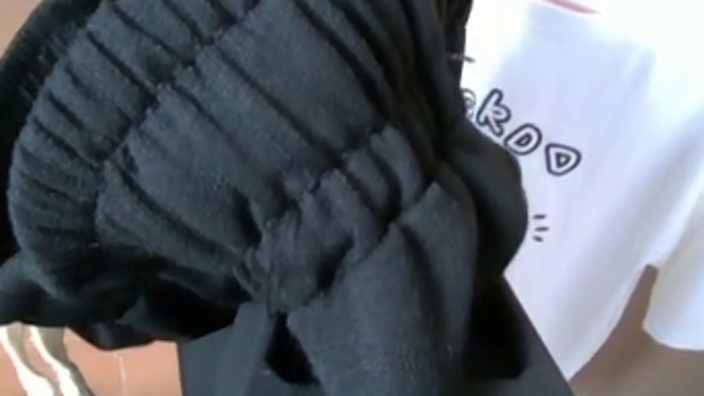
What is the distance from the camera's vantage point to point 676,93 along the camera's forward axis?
0.56 meters

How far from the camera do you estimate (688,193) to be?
602mm

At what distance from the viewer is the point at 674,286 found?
2.105 feet

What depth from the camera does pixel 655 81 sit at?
0.56 metres

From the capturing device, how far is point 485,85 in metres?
0.59

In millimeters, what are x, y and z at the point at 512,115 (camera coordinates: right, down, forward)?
(146, -75, 607)

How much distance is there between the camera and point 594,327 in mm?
747

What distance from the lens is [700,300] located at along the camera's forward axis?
0.63 m

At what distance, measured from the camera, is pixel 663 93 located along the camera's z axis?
1.847 ft

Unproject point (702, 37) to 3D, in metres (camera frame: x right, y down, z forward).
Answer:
(0.279, -0.128, 0.530)

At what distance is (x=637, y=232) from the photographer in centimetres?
65.6
